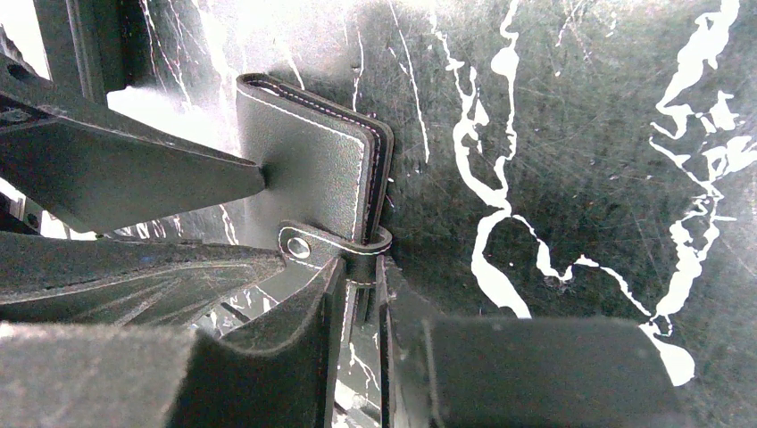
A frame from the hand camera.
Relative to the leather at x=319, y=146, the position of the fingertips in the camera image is lower.
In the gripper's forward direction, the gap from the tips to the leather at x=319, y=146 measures 3 centimeters.
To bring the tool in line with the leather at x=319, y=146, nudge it left.
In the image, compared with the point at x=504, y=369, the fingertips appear higher.
